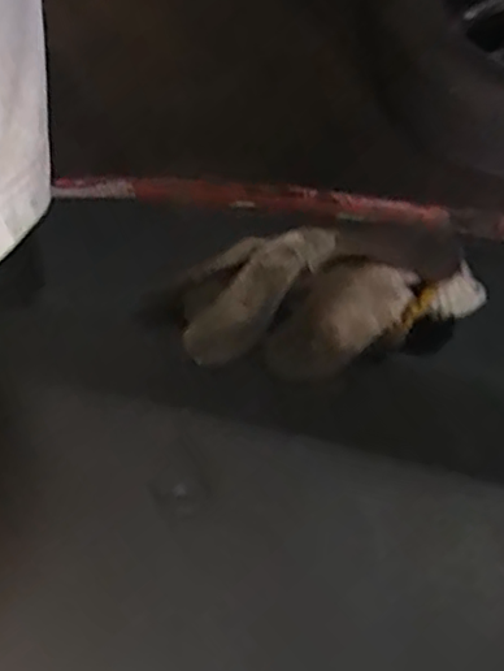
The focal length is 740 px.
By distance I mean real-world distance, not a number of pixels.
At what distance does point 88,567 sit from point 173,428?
0.190 feet

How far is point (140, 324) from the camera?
0.33 m

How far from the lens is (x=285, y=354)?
298 millimetres

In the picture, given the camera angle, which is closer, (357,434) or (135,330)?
(357,434)

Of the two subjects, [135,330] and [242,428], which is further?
[135,330]

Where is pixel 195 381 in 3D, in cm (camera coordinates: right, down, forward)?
(-2.2, 1.8, 28.6)

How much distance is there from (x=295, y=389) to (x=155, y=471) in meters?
0.06

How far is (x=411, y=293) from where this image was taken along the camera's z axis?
304 mm

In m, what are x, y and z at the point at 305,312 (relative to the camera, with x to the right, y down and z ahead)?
(0.022, -0.009, 0.303)

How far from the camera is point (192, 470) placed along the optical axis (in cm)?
26.8

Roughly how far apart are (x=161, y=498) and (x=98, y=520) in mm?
24

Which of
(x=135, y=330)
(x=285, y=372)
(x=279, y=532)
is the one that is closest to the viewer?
(x=279, y=532)

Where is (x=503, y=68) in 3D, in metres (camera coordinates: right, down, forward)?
(0.538, -0.570, 1.607)

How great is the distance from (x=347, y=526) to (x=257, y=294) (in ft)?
0.35

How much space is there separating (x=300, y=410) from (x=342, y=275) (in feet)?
0.19

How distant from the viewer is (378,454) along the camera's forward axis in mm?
272

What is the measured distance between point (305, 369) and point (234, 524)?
2.69 inches

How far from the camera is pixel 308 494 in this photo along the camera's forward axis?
263 millimetres

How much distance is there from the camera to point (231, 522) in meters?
0.26

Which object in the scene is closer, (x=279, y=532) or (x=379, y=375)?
(x=279, y=532)

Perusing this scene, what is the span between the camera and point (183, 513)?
26.4 centimetres

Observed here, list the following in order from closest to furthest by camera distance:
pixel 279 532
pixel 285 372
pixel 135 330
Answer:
pixel 279 532, pixel 285 372, pixel 135 330

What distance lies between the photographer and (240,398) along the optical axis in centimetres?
28.2
